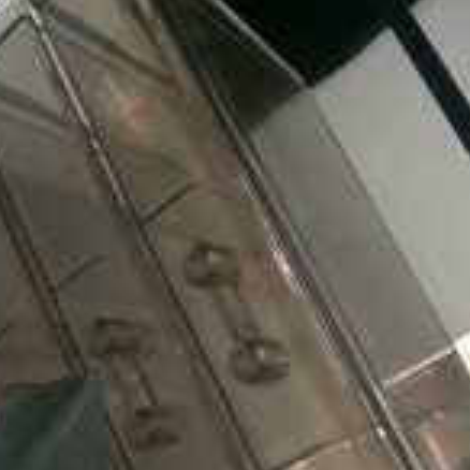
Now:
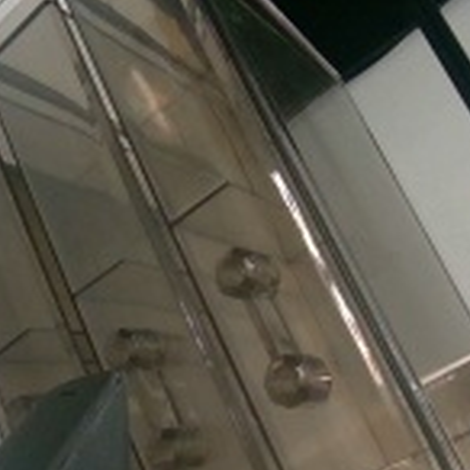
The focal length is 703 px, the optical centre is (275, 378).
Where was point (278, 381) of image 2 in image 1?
[240, 361]
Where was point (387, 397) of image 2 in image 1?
[342, 376]
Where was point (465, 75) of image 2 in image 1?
[435, 73]
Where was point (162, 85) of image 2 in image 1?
[133, 92]
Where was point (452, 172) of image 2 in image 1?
[426, 168]
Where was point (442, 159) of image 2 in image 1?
[416, 155]
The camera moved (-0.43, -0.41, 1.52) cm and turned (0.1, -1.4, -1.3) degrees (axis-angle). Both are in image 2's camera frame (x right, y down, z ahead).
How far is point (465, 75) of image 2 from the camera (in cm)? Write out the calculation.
In image 1: (435, 73)
Lens distortion: small
Without the rotation = (435, 73) rotated by (-0.1, 1.4, 1.3) degrees = (460, 77)
Disparity in x = 460 - 465 = -5 px, too small to triangulate
Estimated depth ≈ 117.7 cm
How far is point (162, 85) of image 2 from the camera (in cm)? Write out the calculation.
In image 1: (133, 92)
Lens distortion: small
Without the rotation = (133, 92) rotated by (-0.1, 1.4, 1.3) degrees = (157, 92)
Disparity in y = 92 - 85 = 7 px, too small to triangulate
Estimated depth ≈ 16.4 cm
